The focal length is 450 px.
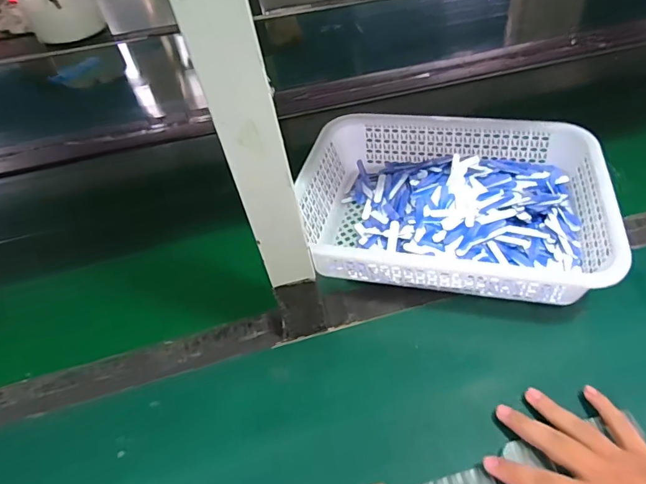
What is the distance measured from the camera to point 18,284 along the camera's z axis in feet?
3.02

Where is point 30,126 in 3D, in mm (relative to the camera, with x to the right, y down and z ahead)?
(-1248, -516, 2082)

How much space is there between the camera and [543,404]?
15.61 inches

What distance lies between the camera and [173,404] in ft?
1.57

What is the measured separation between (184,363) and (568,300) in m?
0.40

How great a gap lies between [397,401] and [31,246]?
80.2cm

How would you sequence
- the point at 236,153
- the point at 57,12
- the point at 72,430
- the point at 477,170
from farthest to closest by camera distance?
the point at 57,12 > the point at 477,170 > the point at 72,430 > the point at 236,153

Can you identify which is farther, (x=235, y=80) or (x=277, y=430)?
(x=277, y=430)

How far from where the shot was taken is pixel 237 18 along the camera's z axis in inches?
9.98

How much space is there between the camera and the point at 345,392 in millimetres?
460

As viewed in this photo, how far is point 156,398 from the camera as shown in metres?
0.49

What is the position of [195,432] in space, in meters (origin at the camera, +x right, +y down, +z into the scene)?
(-0.114, 0.173, 0.457)

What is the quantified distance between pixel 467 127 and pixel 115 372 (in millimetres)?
508

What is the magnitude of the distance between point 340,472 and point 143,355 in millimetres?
239

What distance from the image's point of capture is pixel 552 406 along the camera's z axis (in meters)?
0.39

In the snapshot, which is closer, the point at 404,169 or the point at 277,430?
the point at 277,430

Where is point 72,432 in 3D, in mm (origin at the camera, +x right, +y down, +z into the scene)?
(-229, 174, 476)

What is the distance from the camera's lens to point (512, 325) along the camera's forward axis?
18.59 inches

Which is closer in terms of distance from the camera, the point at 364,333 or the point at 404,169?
the point at 364,333

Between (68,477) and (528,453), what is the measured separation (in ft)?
1.30

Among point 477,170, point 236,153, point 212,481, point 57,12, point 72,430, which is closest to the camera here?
point 236,153

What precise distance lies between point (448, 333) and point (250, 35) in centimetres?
34.6

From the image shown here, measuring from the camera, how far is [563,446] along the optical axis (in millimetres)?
353
